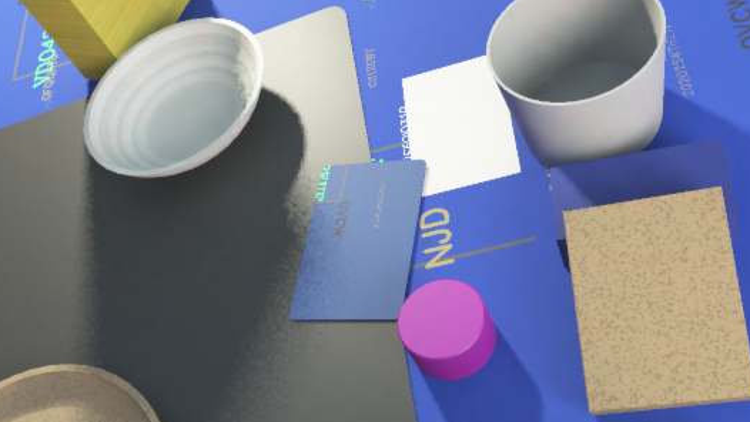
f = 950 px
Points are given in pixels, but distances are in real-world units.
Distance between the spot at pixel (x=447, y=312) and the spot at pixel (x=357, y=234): 3.1 inches
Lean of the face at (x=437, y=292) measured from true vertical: 90°
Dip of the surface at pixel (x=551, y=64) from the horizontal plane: 84°
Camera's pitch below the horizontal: 51°
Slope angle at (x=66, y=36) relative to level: 90°
